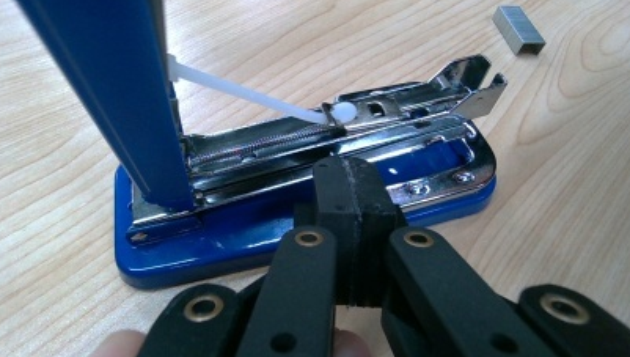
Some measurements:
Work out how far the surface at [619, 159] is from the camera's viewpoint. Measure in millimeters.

146 millimeters

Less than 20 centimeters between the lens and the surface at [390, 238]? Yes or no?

yes

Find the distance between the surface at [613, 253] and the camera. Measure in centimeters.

12.0 centimeters

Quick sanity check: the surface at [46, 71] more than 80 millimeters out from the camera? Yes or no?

yes

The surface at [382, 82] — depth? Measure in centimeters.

16.7 centimeters

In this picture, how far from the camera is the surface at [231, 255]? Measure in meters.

0.103 meters

